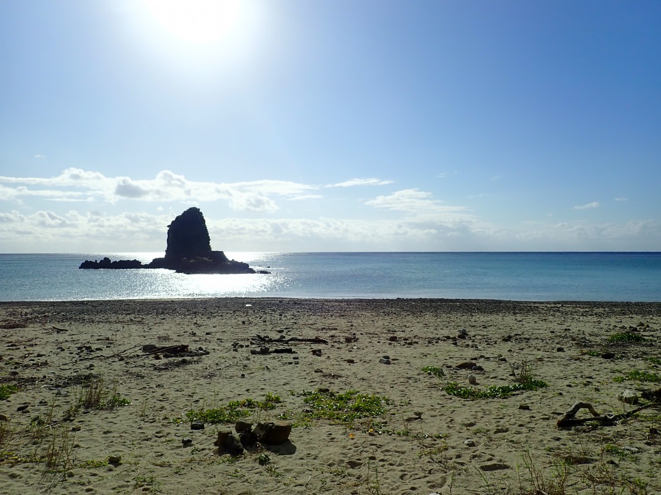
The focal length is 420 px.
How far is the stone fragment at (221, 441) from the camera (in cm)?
668.0
